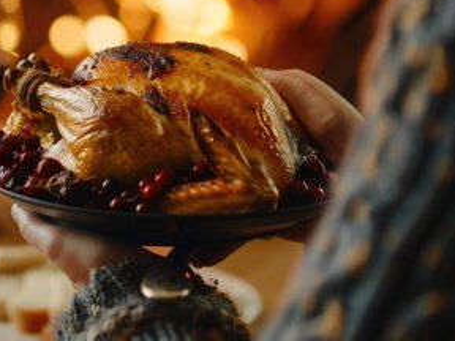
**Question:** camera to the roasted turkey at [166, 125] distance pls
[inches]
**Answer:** About 59.0 inches

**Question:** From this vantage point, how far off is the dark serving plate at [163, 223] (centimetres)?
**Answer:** About 140.6 centimetres

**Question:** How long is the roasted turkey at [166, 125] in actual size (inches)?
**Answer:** About 10.0 inches

